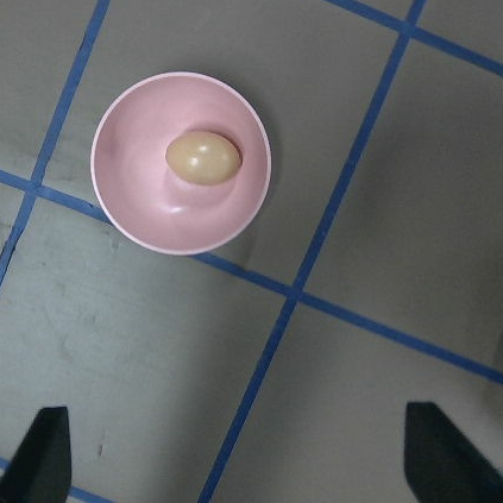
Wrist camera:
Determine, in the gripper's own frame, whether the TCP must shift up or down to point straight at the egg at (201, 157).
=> Up.
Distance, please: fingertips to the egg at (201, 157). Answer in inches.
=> 11.4 inches.
